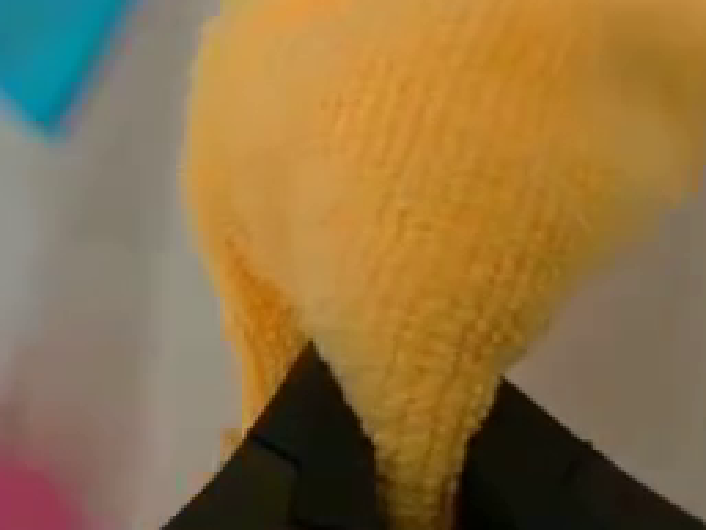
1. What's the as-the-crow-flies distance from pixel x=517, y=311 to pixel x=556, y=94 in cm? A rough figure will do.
Estimated: 2 centimetres.
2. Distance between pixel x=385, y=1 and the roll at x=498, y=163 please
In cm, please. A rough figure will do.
That's roughly 2 centimetres.
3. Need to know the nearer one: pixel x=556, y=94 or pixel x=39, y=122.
That's pixel x=556, y=94.
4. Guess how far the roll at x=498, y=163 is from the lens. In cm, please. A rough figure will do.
Estimated at 8 centimetres.
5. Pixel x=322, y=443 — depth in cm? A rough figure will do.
7 centimetres, roughly.
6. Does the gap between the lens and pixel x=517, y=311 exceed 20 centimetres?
no
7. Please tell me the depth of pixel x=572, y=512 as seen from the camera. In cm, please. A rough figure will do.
It's roughly 6 centimetres from the lens.
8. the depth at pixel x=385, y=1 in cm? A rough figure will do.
That's 9 centimetres.
